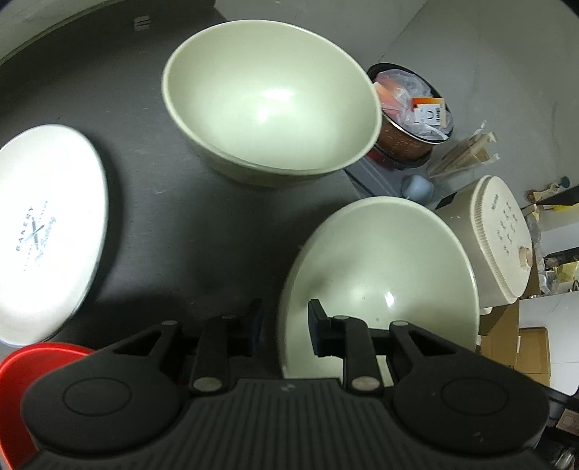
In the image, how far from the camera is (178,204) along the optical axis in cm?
18.4

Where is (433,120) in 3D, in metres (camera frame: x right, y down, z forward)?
(0.299, -0.255, 0.456)

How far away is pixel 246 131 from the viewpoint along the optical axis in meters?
0.211

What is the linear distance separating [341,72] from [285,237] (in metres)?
0.139

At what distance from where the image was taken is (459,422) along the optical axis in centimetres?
4.0

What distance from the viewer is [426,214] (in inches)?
6.01

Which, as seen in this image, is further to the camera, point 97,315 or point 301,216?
point 301,216

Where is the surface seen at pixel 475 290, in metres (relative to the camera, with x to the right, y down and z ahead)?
(0.128, 0.033, 0.150)

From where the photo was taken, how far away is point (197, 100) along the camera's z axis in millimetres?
172

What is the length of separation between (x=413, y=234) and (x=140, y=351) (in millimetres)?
167

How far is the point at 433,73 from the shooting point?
516 mm

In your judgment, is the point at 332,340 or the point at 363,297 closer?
the point at 332,340

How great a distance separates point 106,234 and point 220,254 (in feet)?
0.290

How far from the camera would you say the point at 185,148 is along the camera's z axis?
7.63 inches

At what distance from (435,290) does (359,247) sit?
67 millimetres

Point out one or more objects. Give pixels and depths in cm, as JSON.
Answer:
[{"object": "bench", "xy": [181, 223], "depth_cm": 18.2}]

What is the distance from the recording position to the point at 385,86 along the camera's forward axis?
0.460 m

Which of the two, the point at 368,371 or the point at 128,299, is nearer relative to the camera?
the point at 368,371
